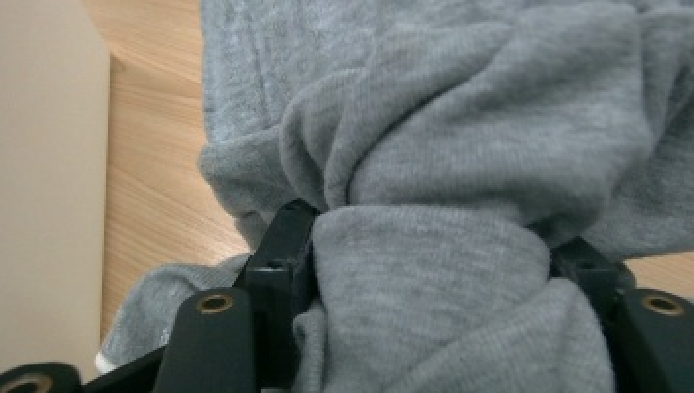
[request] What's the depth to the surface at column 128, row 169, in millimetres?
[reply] The camera is 221 millimetres from the surface at column 128, row 169.
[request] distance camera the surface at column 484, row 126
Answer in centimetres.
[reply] It's about 6.5 centimetres away.
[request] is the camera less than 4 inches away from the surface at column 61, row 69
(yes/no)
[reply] No
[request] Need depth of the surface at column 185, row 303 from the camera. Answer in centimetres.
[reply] It's about 7.0 centimetres away.
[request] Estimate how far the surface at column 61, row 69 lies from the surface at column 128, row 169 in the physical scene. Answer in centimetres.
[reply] Around 5.2 centimetres, point to point.
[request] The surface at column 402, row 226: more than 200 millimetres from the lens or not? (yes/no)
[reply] No
